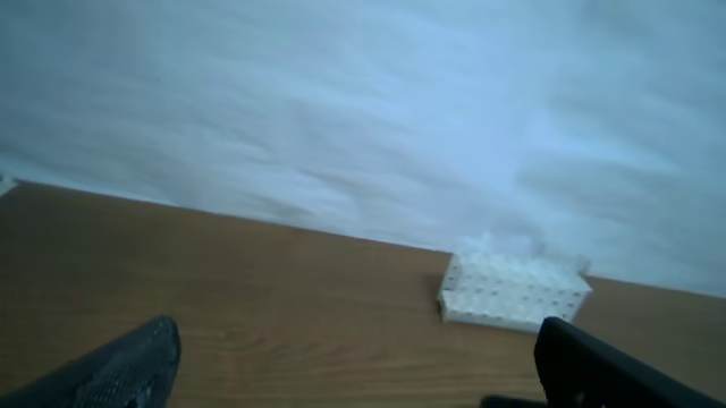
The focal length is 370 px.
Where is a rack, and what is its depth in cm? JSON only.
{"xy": [513, 291], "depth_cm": 49.1}
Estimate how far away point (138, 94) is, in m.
0.56
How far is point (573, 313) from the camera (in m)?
0.51
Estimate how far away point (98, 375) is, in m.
0.07
